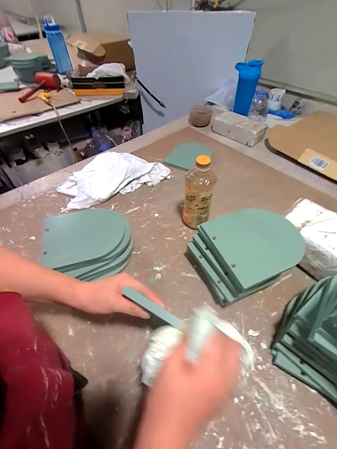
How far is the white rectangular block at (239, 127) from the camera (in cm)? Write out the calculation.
Edge pixels: (212, 119), (264, 136)
True size ≈ 23.0 cm
Size in the image = √((264 − 212)² + (136 − 119)²) = 55 px
Focal length ≈ 200 px
Distance from the camera = focal length × true size / size in the image = 200 × 23.0 / 55 = 83.6 cm
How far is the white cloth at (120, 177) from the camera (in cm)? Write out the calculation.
Edge pixels: (67, 204), (170, 169)
True size ≈ 34.9 cm
Size in the image = √((170 − 67)² + (204 − 169)²) = 109 px
Distance from the camera = focal length × true size / size in the image = 200 × 34.9 / 109 = 64.0 cm
